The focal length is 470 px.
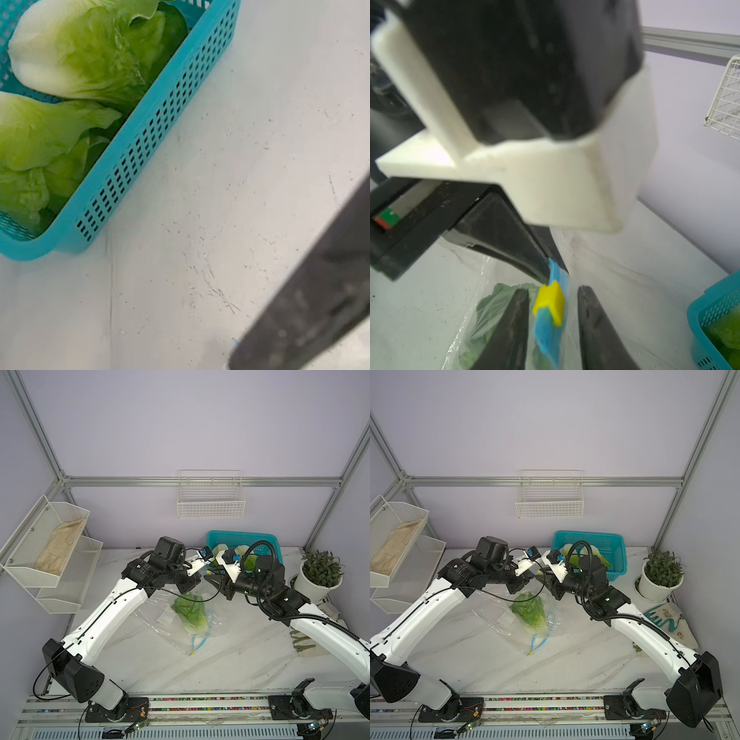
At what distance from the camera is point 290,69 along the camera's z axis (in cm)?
49.9

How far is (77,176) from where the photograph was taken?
0.394 m

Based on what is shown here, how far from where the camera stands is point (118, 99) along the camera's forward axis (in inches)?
17.66

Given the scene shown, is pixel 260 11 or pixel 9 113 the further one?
pixel 260 11

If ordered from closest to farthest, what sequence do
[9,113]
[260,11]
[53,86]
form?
[9,113]
[53,86]
[260,11]

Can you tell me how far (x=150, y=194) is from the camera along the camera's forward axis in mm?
463

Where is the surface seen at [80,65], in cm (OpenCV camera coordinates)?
(-9.6, -9.9, 44.8)

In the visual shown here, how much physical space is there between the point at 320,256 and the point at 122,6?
1.359ft

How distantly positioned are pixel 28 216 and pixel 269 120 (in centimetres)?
24.6

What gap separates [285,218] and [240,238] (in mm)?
44

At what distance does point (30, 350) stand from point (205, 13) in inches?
12.46

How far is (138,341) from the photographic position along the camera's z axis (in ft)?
1.307

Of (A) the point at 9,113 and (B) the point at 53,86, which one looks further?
(B) the point at 53,86

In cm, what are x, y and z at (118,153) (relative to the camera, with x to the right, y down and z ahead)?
(-5.1, -2.1, 36.5)

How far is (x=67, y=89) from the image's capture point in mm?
462

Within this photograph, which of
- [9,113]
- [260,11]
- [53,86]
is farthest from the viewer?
[260,11]

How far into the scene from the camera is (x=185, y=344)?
389 mm

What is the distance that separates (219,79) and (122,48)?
12.6 centimetres

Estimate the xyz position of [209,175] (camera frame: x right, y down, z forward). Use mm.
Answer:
(23, -6, 460)

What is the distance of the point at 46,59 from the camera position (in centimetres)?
46.6

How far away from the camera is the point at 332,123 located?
18.11 inches

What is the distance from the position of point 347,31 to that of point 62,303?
0.385 metres
